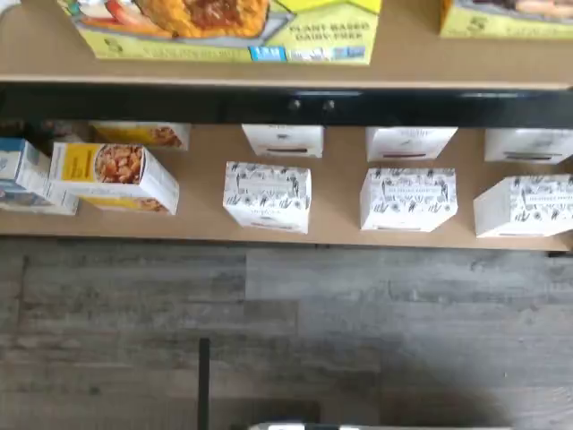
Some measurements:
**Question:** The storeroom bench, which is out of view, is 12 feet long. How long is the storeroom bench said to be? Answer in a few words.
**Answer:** 12 feet long

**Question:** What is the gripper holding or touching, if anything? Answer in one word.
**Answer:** Nothing

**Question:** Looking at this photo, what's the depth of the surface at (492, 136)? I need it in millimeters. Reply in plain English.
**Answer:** It's about 889 mm away.

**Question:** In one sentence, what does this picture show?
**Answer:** A downward view of store-style shelves holding packaged food cartons and small white patterned boxes, above a grey wood-look floor.

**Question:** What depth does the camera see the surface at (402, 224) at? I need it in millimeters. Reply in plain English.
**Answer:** About 842 mm from the camera.

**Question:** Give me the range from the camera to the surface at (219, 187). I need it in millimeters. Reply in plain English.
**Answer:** I'd estimate 962 mm.

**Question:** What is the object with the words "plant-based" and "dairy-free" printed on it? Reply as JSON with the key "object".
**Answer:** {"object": "food carton"}

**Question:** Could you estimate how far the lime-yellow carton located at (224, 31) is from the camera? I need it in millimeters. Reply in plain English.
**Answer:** Estimated at 269 mm.

